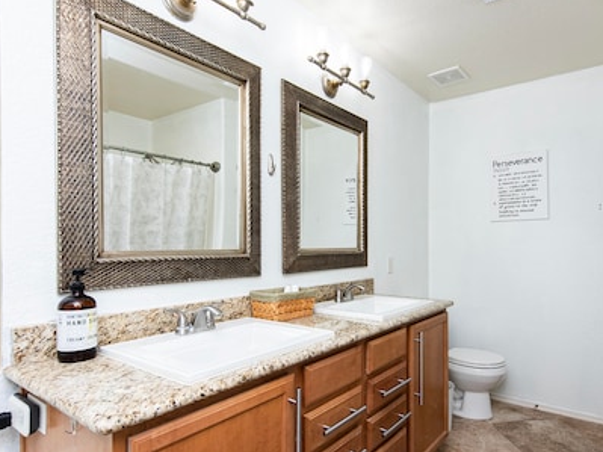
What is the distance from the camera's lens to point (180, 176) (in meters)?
1.56

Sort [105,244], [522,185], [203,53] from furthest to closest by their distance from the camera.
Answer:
[522,185], [203,53], [105,244]

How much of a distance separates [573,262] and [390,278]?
4.21 ft

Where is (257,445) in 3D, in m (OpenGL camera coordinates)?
(-0.12, -0.59, -1.04)

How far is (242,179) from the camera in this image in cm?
171

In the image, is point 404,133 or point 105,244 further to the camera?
point 404,133

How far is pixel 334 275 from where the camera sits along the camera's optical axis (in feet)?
7.32

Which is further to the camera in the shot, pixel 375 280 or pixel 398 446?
pixel 375 280

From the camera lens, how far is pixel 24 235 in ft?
3.65

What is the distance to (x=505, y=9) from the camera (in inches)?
80.4

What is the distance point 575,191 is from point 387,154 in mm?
1331

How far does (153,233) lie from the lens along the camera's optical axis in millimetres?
1434

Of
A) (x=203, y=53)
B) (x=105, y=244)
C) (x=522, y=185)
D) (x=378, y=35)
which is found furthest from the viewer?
(x=522, y=185)

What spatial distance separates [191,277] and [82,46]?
82 cm

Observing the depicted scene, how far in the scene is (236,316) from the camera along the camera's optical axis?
165 centimetres

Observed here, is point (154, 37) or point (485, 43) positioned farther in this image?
point (485, 43)

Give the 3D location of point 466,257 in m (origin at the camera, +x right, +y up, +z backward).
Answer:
(1.34, -0.26, -3.11)

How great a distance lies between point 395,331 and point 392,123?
1676 millimetres

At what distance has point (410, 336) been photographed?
5.82 ft

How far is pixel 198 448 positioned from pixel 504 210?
2789 mm

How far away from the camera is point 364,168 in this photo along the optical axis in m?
2.46

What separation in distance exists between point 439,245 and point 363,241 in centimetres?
113

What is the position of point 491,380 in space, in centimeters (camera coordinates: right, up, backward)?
(125, -101, -247)
